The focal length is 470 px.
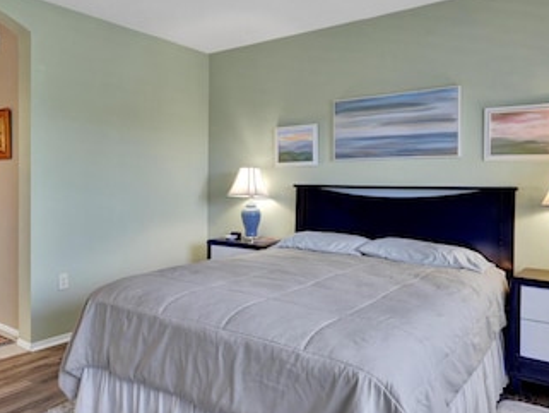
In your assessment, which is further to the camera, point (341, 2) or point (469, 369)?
point (341, 2)

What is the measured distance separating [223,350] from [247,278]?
2.22 ft

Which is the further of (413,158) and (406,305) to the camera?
(413,158)

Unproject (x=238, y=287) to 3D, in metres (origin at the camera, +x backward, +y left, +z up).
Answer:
(-2.22, 0.18, -0.38)

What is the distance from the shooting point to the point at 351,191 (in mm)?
3808

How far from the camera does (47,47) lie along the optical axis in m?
3.22

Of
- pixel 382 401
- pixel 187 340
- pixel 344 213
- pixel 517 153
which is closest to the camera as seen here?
pixel 382 401

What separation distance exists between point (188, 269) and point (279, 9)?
211 cm

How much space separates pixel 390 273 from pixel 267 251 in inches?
40.6

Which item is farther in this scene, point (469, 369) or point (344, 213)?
point (344, 213)

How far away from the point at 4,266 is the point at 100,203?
89cm

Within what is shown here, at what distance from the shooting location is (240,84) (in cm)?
448

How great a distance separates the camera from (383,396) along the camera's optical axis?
146 cm

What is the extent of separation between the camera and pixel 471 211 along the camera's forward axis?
3.25 meters

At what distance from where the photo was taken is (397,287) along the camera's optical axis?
237cm

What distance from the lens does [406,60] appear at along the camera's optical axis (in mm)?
3553

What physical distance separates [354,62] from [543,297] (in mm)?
2141

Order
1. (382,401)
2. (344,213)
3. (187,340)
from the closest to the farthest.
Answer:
(382,401) → (187,340) → (344,213)

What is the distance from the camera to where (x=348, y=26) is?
3.81m

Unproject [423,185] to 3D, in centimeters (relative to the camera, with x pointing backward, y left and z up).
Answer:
(-350, -107, 16)

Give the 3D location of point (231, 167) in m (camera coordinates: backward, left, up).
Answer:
(-4.59, 0.44, 0.40)

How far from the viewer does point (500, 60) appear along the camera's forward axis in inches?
126

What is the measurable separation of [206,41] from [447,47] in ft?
6.88
